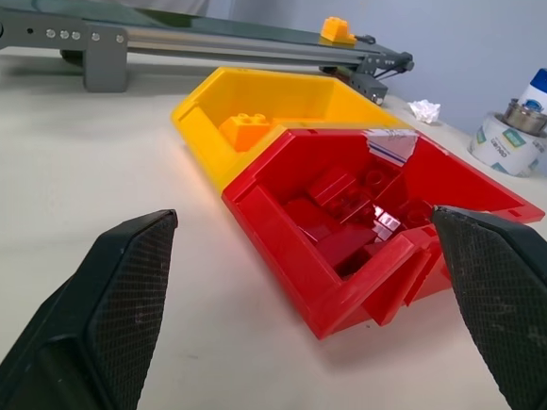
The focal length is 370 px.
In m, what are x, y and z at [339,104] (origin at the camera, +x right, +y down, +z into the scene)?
(0.069, -0.105, 0.390)

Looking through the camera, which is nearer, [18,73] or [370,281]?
[370,281]

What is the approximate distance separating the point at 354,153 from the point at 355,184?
30 millimetres

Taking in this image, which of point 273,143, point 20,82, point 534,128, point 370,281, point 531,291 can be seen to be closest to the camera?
point 531,291

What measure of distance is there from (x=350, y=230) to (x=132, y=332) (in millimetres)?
187

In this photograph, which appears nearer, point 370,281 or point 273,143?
point 370,281

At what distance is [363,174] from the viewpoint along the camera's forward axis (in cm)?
29.0

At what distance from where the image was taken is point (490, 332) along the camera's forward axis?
0.08 m

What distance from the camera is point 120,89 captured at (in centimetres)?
39.9

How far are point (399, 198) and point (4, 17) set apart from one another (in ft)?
1.16

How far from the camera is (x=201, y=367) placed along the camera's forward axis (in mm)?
171

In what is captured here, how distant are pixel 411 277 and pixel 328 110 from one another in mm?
262

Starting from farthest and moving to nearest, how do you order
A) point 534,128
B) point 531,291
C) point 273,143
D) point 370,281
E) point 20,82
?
1. point 534,128
2. point 20,82
3. point 273,143
4. point 370,281
5. point 531,291

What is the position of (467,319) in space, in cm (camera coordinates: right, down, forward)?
(4.5, 2.7, 8.7)

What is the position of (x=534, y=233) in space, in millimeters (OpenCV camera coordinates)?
(53, 6, 75)

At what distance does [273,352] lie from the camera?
0.19 meters

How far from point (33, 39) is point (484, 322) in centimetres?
39.6

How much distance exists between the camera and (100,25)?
355 mm

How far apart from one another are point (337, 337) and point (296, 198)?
3.85 inches

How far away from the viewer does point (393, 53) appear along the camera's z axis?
69.4 centimetres

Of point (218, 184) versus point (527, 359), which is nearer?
point (527, 359)

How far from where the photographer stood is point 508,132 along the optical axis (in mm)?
503

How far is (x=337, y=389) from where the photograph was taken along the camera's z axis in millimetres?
180
